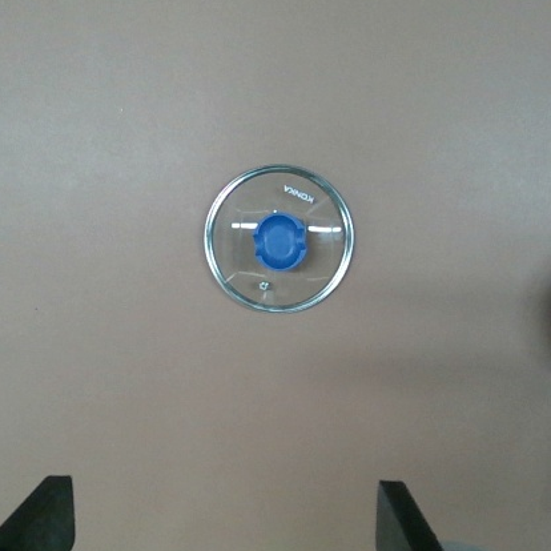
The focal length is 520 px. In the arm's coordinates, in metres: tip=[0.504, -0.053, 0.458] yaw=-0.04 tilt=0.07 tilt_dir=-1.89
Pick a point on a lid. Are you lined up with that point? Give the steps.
Lid: at (278, 233)
Spot straight below the gripper: (257, 307)
Error right in the picture ≈ 0.025 m
Error up in the picture ≈ 0.088 m
Picture right, in the arm's axes = (cos(yaw), sin(yaw)) = (cos(-0.04), sin(-0.04)) = (0.999, -0.040)
Picture up, in the arm's axes = (-sin(yaw), cos(yaw)) = (0.040, 0.999)
Move = error right × picture right + error up × picture up = 0.025 × (0.999, -0.040) + 0.088 × (0.040, 0.999) = (0.028, 0.087) m
New position = tip + move = (0.504, -0.053) + (0.028, 0.087) = (0.532, 0.034) m
Length of the move = √(0.028² + 0.087²) = 0.091 m
Lined up (within 0.02 m)? 0.091 ≥ 0.02, so no
